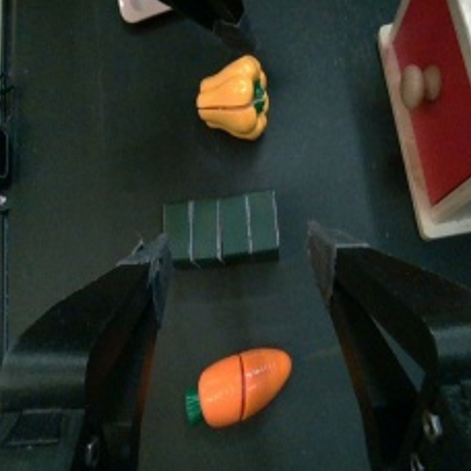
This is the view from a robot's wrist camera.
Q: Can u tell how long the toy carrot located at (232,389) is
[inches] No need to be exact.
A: 3 inches.
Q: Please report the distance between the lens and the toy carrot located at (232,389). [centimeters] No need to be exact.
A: 23 centimeters.
